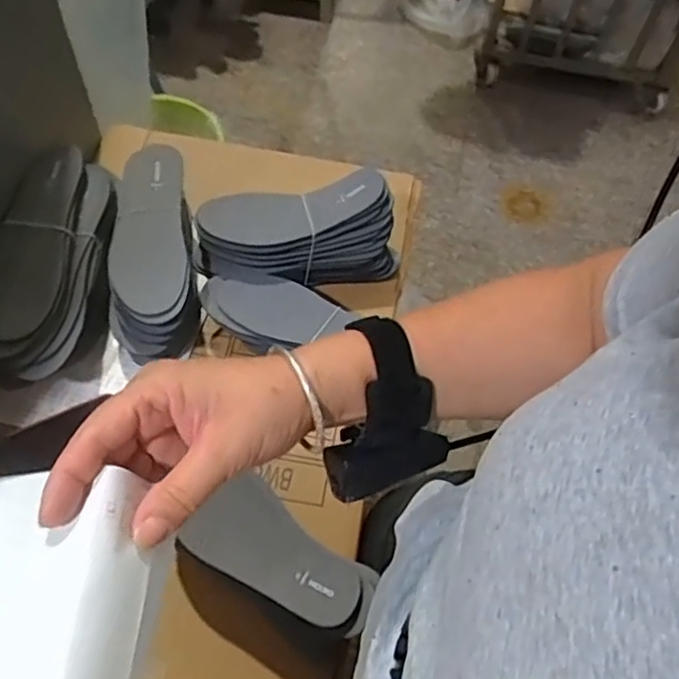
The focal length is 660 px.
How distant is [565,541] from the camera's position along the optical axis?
230 mm

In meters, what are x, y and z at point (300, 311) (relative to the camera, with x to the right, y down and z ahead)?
(-0.044, -0.031, 0.743)

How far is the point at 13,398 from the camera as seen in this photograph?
0.733 metres

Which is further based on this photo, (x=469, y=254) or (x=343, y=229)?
(x=469, y=254)

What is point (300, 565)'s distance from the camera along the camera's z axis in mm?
566

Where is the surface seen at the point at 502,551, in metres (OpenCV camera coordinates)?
(0.063, 0.082, 0.256)

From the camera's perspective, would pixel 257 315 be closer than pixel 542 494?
No

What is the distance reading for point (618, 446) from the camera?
9.21 inches

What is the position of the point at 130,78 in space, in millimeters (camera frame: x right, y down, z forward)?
(-346, -432, 1094)

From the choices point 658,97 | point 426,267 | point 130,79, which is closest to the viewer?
point 130,79

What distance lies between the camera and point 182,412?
0.992ft

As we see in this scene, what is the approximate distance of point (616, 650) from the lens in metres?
0.204

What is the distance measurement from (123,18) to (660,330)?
97.9 cm

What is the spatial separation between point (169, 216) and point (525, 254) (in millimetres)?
1142

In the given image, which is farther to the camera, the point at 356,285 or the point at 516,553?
the point at 356,285

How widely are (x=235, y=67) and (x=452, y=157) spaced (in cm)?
78.1

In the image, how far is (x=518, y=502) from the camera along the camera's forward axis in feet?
0.847

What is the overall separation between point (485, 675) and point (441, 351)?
0.173 metres

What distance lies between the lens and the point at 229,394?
308 millimetres

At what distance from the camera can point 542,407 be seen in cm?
28.2

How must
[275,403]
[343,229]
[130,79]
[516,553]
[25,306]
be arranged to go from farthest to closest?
[130,79] → [343,229] → [25,306] → [275,403] → [516,553]

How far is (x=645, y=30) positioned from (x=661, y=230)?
1.815 meters

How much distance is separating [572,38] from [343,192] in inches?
57.03
